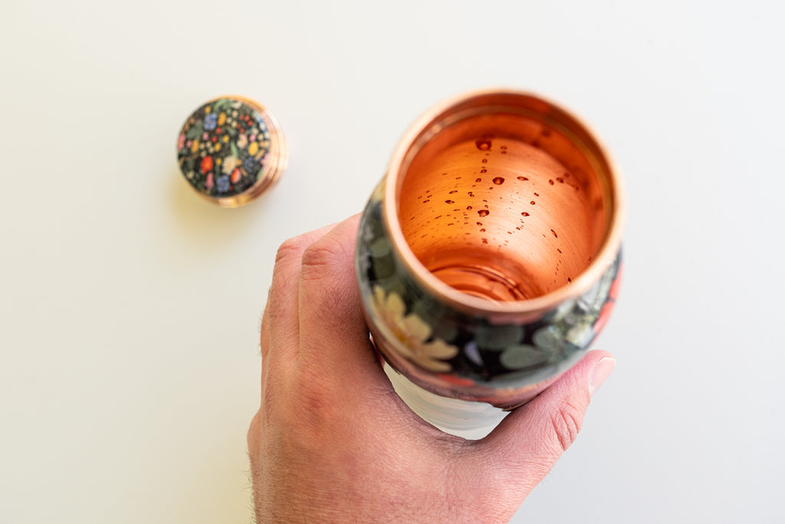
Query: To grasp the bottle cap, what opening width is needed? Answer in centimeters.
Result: 4.7 centimetres
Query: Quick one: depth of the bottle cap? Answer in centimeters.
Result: 38.0 centimetres
